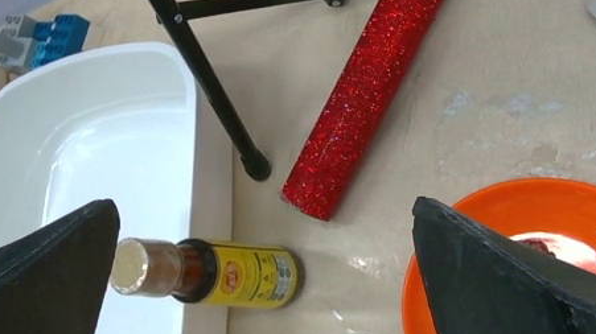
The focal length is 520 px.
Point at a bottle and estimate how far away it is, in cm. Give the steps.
Location: (196, 271)
Endpoints: (205, 302), (209, 242)
Apparent size = sqrt((209 - 205)^2 + (302 - 242)^2) = 60 px
True size ≈ 3.3 cm
Distance = focal length * true size / apparent size = 520 * 3.3 / 60 = 28.6 cm
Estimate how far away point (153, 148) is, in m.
0.473
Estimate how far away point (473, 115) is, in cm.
33.4
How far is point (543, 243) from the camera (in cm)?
28.9
